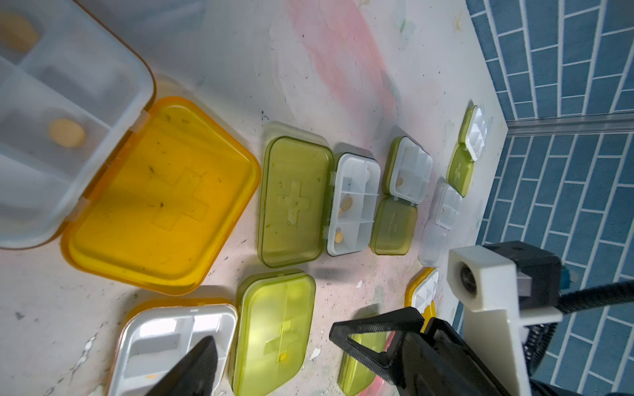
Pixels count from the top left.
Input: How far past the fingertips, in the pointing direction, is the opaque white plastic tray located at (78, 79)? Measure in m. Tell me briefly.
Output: Around 0.055 m forward.
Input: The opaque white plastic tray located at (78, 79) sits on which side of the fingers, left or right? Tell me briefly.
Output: Should be left.
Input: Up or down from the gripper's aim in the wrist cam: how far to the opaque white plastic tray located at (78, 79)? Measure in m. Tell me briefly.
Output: 0.093 m up.
